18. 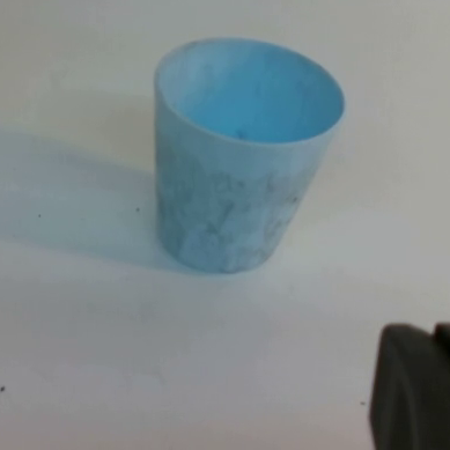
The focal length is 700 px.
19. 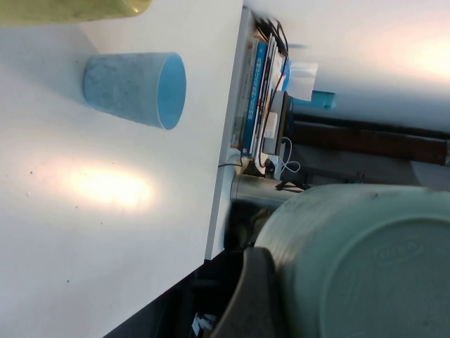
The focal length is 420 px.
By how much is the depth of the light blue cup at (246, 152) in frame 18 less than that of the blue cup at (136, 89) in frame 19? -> 5.4 in
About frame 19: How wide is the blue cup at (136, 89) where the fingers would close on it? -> 2.6 in
